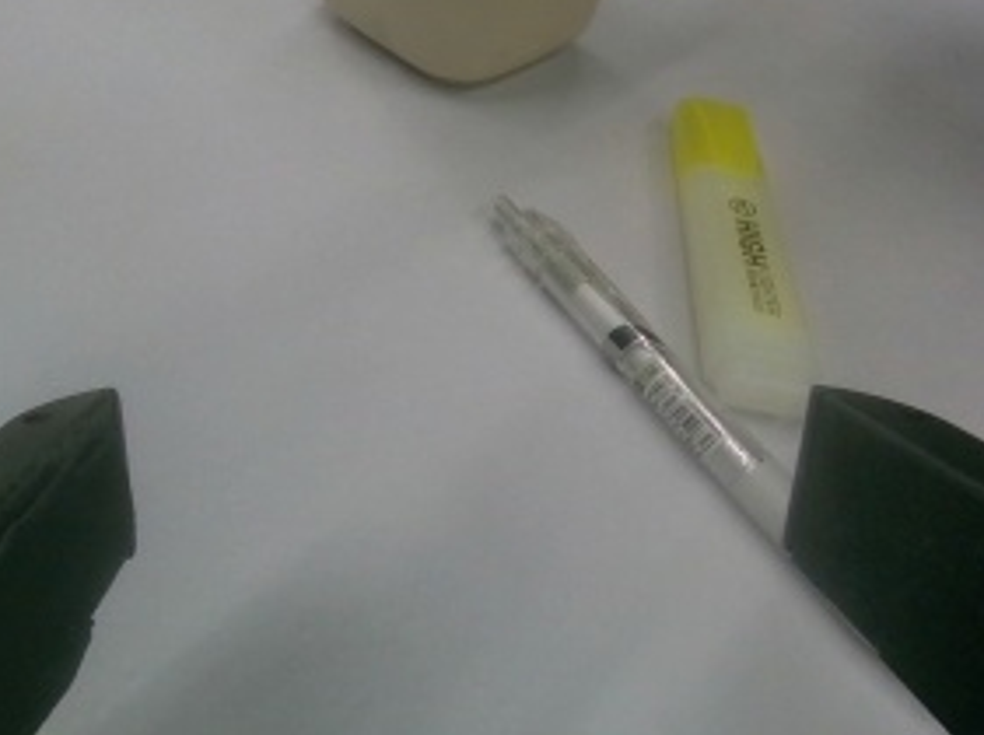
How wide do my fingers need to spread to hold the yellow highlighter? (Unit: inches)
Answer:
0.9 inches
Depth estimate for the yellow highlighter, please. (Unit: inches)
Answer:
7.6 inches
